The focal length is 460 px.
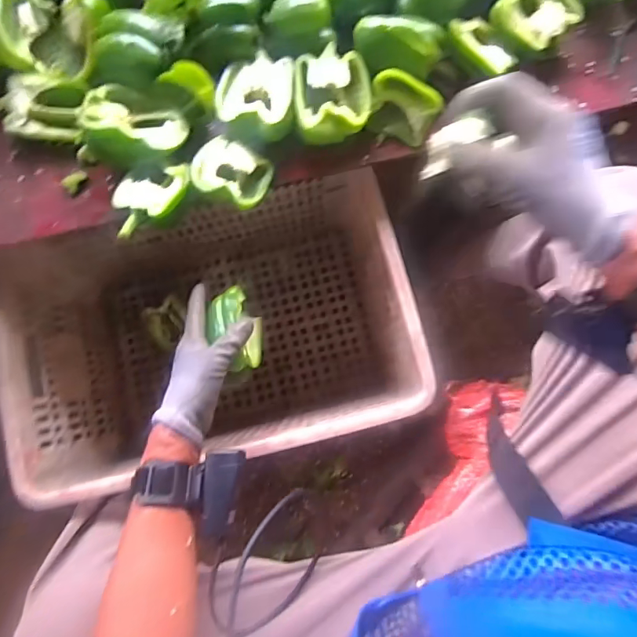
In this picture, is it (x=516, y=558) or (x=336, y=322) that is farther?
(x=336, y=322)

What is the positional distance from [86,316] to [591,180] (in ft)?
2.948

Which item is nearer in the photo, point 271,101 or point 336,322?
point 271,101

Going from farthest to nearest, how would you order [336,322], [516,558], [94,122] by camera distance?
[336,322]
[94,122]
[516,558]

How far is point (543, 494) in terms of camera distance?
0.411 metres

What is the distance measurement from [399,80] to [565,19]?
222mm

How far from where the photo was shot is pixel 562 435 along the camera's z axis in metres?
0.448

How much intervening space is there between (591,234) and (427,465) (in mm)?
622

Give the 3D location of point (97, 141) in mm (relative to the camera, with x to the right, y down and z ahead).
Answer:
(-255, -204, 518)

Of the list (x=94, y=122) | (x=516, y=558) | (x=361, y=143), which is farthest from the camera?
(x=361, y=143)

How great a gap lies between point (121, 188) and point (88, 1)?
25.2cm

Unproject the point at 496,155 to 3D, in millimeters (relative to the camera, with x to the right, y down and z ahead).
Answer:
(122, -113, 317)

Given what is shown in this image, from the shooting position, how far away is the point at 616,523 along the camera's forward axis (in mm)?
417

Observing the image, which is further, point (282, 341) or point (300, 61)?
point (282, 341)

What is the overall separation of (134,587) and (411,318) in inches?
15.74

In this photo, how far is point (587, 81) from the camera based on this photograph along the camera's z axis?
57.8cm

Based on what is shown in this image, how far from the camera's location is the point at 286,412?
2.952 ft

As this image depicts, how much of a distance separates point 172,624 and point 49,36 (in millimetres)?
720

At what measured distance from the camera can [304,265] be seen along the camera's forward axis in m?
0.923

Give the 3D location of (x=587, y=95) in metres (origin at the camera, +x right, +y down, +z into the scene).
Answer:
(0.337, -0.281, 0.573)

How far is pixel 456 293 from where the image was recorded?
917 mm

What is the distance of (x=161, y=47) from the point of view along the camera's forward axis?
0.511 meters

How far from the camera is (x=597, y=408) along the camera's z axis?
445mm
